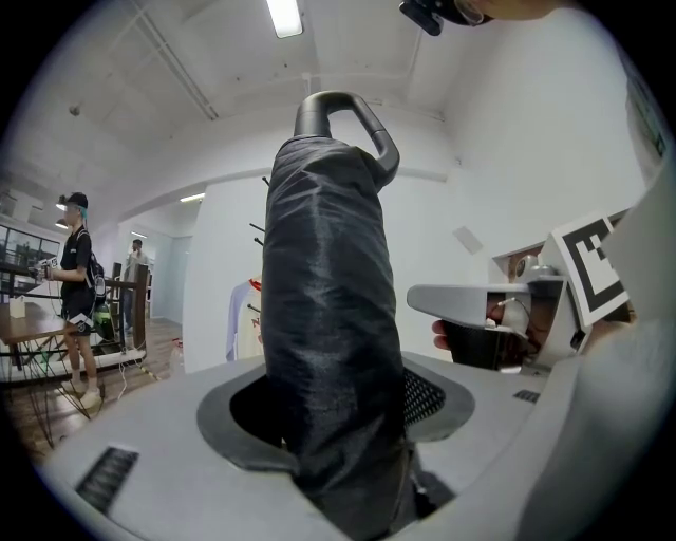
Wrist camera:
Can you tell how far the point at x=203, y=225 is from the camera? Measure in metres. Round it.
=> The camera is 1.3m from the point at x=203, y=225.
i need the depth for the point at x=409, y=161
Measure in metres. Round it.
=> Estimated at 1.2m.
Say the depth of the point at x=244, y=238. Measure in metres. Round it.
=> The point at x=244, y=238 sits about 1.2m away.
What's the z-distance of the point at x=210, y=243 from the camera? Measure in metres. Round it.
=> About 1.2m.
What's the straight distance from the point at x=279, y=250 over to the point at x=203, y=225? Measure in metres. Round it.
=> Close to 1.8m.
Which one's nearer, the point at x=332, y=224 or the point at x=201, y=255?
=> the point at x=332, y=224
